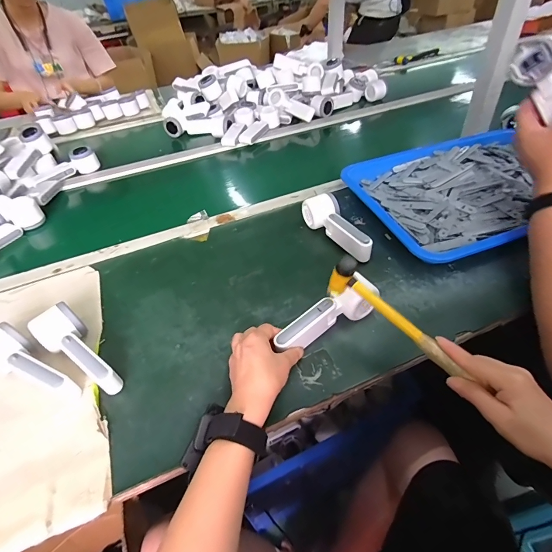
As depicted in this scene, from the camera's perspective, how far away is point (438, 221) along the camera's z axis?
1.938ft

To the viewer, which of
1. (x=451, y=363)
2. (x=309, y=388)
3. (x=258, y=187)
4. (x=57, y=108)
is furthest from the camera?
(x=258, y=187)

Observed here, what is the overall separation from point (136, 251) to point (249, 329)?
0.319m

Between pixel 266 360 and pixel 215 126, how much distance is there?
81.8 cm

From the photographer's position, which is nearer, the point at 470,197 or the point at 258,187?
the point at 470,197

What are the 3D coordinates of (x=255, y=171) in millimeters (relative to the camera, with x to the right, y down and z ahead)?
(-101, -505, 1649)

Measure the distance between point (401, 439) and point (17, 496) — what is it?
0.594 m

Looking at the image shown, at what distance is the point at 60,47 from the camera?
1.394 meters

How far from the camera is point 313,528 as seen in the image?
0.865 meters

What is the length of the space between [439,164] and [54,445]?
0.802m

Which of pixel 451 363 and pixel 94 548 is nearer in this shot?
pixel 451 363

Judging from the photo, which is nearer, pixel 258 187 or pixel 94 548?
pixel 94 548

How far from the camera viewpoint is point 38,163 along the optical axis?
0.878m

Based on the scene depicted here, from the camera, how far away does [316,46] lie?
1439 mm

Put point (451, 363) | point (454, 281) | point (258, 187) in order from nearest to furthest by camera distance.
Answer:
1. point (451, 363)
2. point (454, 281)
3. point (258, 187)

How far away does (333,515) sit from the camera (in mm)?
875

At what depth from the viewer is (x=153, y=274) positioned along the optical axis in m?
0.598

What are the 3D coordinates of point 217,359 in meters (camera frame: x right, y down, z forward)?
(-0.081, 0.115, 0.468)

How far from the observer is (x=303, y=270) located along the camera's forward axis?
0.583m

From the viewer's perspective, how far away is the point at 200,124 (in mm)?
1003

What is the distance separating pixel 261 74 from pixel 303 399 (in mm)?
1099

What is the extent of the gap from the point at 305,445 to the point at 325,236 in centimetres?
48.2

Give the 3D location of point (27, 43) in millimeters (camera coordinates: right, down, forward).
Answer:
(-991, -925, 1356)
